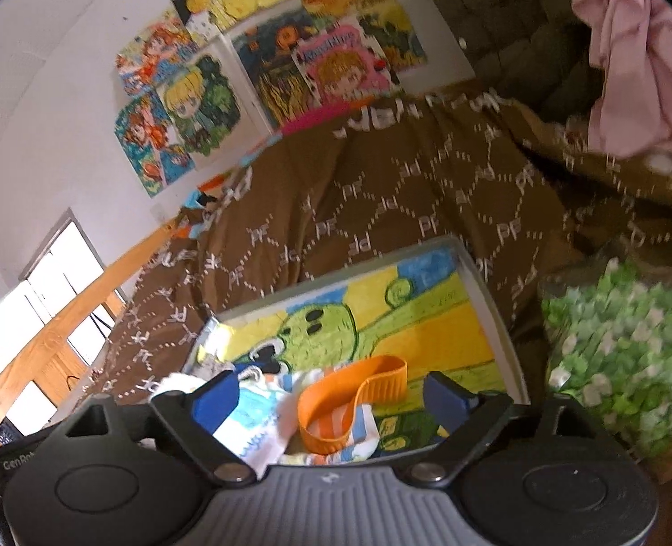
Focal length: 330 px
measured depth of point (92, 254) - 1319 millimeters
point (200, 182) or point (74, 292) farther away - point (74, 292)
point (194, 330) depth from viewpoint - 489 millimeters
